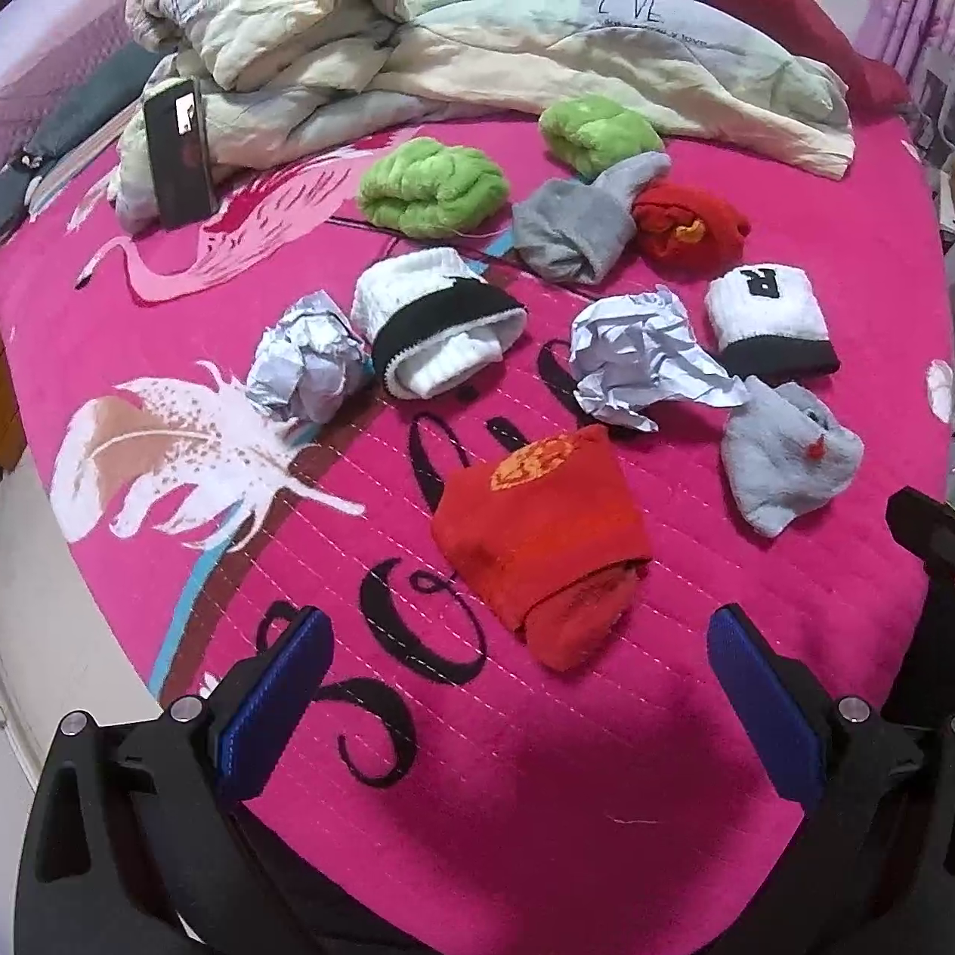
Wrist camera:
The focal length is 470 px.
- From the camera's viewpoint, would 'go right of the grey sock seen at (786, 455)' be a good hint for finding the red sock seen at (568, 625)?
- No.
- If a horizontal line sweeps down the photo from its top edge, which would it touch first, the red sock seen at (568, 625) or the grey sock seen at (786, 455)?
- The grey sock.
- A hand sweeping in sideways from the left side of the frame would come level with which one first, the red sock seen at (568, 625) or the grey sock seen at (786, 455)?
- The red sock.
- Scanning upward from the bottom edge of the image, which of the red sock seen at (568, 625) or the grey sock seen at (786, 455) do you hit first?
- The red sock.
